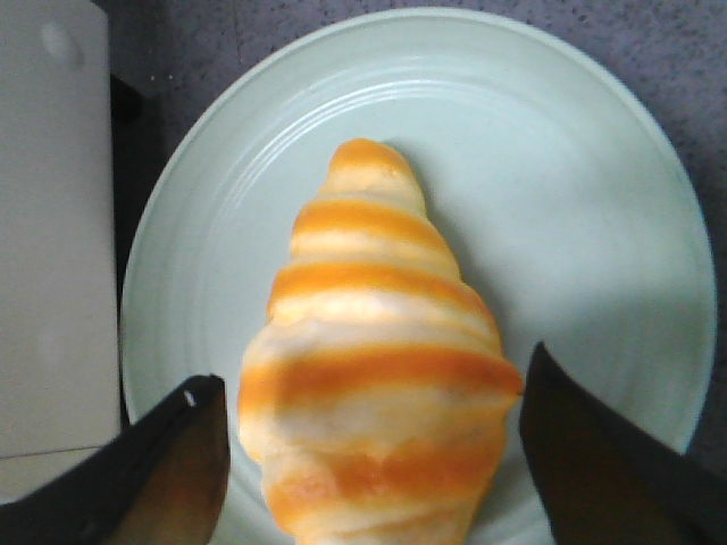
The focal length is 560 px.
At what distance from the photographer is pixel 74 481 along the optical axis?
76 mm

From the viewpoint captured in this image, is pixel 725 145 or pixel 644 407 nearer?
pixel 644 407

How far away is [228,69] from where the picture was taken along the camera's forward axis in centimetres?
26.4

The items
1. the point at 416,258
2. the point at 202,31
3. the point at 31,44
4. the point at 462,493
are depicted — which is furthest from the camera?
the point at 202,31

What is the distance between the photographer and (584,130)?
0.579ft

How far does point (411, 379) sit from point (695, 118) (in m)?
0.130

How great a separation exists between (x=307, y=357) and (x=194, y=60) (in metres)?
0.189

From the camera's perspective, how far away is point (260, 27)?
0.859 ft

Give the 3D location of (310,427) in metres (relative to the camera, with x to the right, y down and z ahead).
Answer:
(-0.013, 0.043, 0.143)

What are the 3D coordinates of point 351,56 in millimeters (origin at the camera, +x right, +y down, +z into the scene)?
(-3, -77, 213)

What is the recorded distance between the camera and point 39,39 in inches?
8.32

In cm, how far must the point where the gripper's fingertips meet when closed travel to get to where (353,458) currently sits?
2.7

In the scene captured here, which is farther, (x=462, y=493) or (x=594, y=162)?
(x=594, y=162)

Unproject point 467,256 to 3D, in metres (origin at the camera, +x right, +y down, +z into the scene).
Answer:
(0.037, -0.001, 0.195)

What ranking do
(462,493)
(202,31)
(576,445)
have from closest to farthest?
(576,445), (462,493), (202,31)

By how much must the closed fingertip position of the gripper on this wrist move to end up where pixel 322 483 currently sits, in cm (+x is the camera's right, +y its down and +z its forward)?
(-1.2, 2.4, 2.4)

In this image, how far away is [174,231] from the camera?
0.729ft

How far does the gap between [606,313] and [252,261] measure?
0.132 meters

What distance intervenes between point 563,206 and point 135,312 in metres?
0.159

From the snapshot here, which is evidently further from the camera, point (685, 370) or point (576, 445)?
point (685, 370)

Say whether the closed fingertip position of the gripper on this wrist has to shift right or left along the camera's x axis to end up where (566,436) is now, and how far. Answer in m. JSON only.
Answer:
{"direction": "right", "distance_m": 0.031}

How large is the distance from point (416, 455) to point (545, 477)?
0.129 ft

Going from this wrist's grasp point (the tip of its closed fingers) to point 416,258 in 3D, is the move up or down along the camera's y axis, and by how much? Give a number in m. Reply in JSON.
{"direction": "up", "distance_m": 0.032}

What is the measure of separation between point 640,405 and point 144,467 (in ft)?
0.435

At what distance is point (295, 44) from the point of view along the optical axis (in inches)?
8.58

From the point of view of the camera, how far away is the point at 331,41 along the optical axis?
0.699 feet

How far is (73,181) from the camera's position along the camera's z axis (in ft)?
0.684
